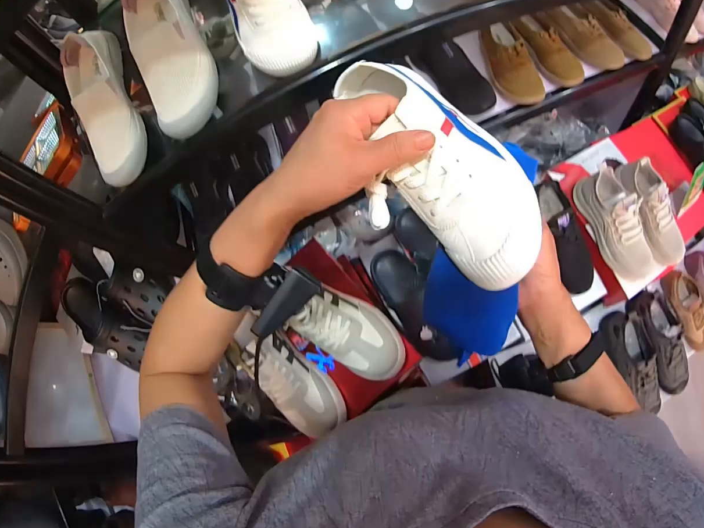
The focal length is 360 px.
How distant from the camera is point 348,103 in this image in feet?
0.762

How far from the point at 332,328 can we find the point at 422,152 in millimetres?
345

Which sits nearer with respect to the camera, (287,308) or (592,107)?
(287,308)

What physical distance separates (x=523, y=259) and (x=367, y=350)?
0.314 metres

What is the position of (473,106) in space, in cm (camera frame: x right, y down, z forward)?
(22.1, -29.1, 58.5)

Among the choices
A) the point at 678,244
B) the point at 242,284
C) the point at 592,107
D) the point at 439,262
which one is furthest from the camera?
the point at 592,107

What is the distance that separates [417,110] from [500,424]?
24.8 cm

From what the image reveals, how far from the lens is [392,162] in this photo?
0.777 feet

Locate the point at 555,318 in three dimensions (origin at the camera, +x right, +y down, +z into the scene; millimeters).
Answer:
(187, 53, 290)

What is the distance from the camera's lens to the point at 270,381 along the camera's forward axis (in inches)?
20.47

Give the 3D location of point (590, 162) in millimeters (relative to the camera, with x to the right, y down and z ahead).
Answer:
(511, -216, 620)

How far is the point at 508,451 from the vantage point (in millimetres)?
212

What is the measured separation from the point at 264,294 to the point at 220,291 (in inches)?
1.58

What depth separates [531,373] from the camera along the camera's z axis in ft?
1.029

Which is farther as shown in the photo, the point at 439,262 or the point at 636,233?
the point at 636,233

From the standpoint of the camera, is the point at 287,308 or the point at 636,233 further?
the point at 636,233

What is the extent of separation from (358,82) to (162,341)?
1.003 ft

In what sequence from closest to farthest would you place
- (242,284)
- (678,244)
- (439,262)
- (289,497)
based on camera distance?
(289,497)
(242,284)
(439,262)
(678,244)

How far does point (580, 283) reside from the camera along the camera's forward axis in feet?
1.904

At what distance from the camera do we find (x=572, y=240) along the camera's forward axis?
1.818ft

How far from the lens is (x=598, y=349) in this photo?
0.945ft

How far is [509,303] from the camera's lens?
29.6 centimetres

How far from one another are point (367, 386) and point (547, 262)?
0.385 meters
